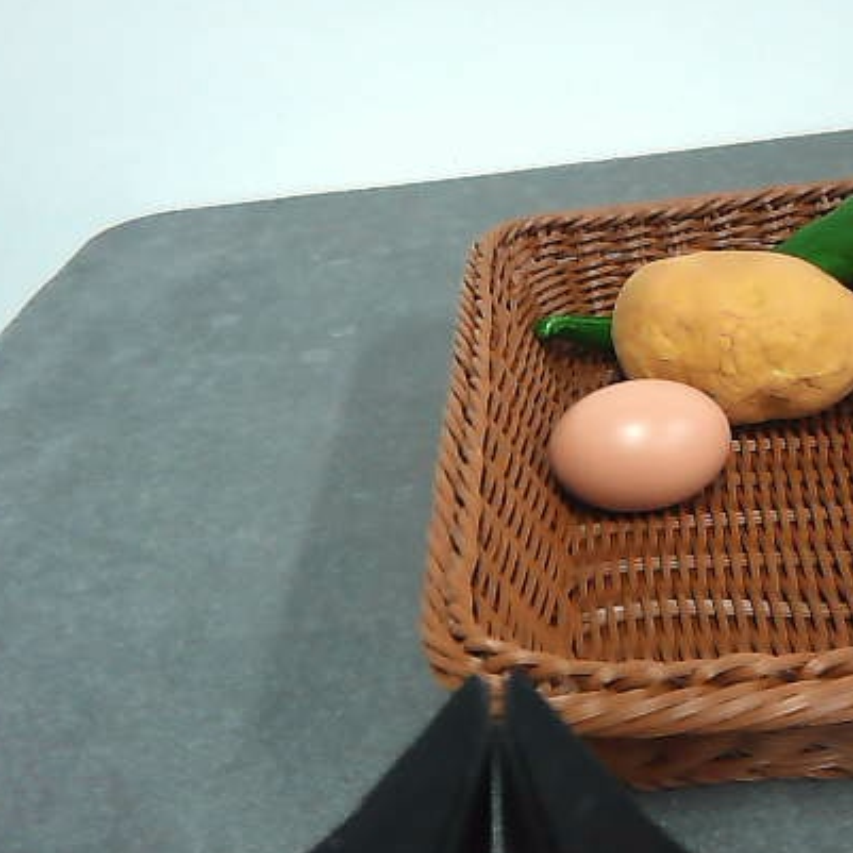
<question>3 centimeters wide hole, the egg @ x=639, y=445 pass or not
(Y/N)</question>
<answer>N</answer>
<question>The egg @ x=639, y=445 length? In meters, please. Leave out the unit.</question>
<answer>0.060</answer>
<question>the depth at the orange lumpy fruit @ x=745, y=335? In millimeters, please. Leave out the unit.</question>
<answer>326</answer>
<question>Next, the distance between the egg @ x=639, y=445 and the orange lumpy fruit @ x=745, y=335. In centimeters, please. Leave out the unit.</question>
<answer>5.8</answer>
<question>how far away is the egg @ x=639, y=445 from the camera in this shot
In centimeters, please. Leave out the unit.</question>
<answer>30.5</answer>
